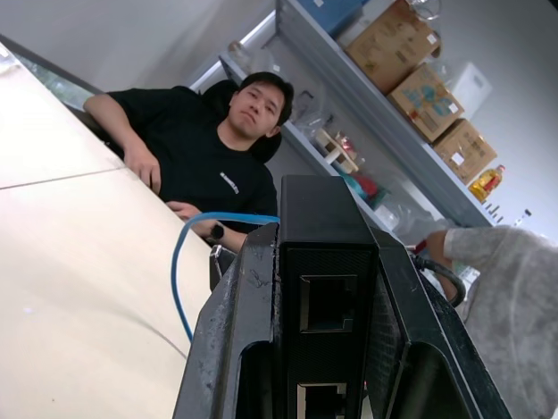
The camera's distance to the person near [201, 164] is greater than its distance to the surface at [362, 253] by 93.0 cm.
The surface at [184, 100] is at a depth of 105.9 cm.
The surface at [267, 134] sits 112.0 cm from the camera.
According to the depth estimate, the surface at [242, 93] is 104.2 cm from the camera.
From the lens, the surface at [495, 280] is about 93.6 cm away.
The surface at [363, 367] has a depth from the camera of 7.7 cm.
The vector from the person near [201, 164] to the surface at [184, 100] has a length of 22.0 cm.
